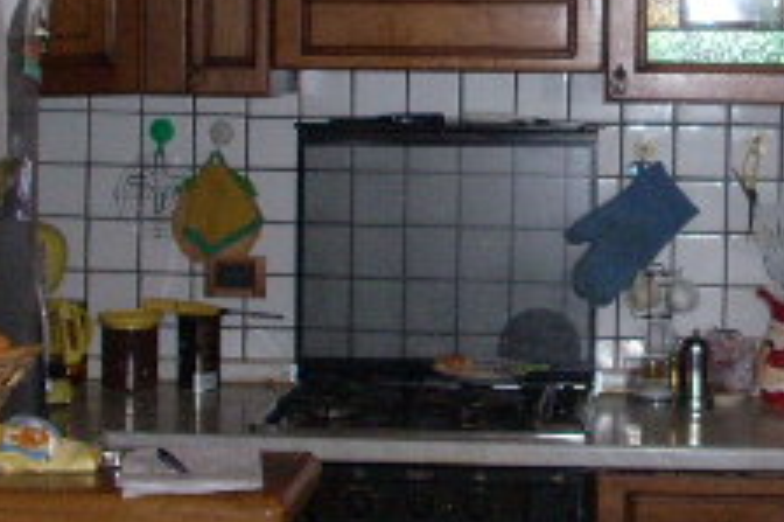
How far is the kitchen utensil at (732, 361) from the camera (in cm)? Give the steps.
Endpoints: (731, 328), (731, 394)
Real size ≈ 12.5 cm
Apparent size = 394 − 328 = 66 px
Focal length ≈ 2390 px
Depth = focal length × real size ÷ apparent size = 2390 × 12.5 ÷ 66 = 452.7 cm
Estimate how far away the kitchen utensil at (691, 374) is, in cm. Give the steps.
Endpoints: (691, 332), (695, 415)
Real size ≈ 15.4 cm
Apparent size = √((695 − 691)² + (415 − 332)²) = 83 px
Depth = focal length × real size ÷ apparent size = 2390 × 15.4 ÷ 83 = 443.4 cm
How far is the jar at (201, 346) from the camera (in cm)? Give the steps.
Endpoints: (198, 301), (198, 392)
Real size ≈ 17.2 cm
Apparent size = 392 − 301 = 91 px
Depth = focal length × real size ÷ apparent size = 2390 × 17.2 ÷ 91 = 451.7 cm
